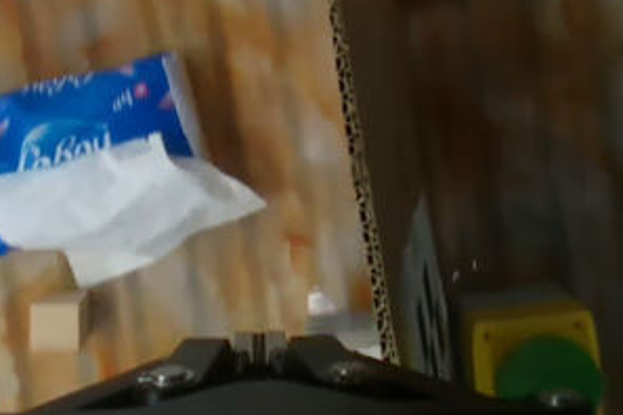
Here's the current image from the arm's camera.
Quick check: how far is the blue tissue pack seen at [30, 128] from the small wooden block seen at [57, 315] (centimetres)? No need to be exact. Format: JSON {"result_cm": 12}
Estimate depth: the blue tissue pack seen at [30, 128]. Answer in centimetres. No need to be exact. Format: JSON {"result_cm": 56}
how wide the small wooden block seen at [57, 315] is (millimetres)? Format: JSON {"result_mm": 35}
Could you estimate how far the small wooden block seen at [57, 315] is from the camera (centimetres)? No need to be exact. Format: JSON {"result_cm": 59}
